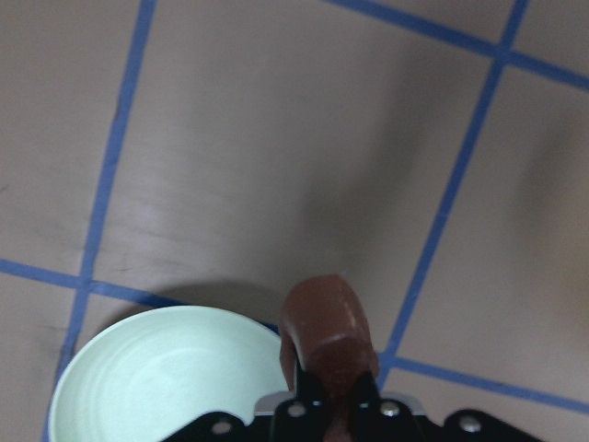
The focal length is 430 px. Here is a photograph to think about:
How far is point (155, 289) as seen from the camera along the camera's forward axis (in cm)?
30.3

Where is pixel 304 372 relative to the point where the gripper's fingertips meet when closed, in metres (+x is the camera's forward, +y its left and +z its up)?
(-0.020, 0.010, 0.008)

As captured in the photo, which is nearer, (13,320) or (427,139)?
(427,139)

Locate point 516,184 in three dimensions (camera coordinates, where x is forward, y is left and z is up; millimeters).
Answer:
(292, -150, 26)

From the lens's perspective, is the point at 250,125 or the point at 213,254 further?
the point at 213,254

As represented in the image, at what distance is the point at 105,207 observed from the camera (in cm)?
28.7

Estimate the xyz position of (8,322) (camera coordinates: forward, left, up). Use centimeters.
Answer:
(30.6, 20.7, -7.2)

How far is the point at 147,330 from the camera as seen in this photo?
30.1cm

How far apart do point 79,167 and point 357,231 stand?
7.47 inches

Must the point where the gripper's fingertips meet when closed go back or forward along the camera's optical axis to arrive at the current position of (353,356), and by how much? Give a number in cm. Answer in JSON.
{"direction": "back", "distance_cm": 2.4}

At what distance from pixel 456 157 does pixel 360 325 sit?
0.183 m

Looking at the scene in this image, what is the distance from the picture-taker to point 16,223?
0.942ft

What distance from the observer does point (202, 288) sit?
0.996ft

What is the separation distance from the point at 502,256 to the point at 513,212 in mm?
33

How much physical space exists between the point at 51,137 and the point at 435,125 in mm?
248

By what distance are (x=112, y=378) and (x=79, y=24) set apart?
24.0cm

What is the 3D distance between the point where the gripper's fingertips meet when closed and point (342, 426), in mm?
29

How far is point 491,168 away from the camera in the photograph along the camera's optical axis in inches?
11.34

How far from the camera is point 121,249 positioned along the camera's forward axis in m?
0.295

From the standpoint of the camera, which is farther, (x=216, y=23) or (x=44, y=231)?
(x=44, y=231)

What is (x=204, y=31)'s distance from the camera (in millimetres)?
259

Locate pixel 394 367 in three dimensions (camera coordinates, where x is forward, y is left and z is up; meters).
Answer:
(0.324, -0.074, -0.110)

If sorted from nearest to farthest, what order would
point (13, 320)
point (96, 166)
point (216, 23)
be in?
point (216, 23) < point (96, 166) < point (13, 320)

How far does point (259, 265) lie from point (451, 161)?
14.9 cm

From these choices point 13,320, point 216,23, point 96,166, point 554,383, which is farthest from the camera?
point 554,383

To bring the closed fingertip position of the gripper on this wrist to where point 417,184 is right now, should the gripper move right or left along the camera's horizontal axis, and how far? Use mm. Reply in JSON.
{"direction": "right", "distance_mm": 69}

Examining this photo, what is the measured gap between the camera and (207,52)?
10.35 inches
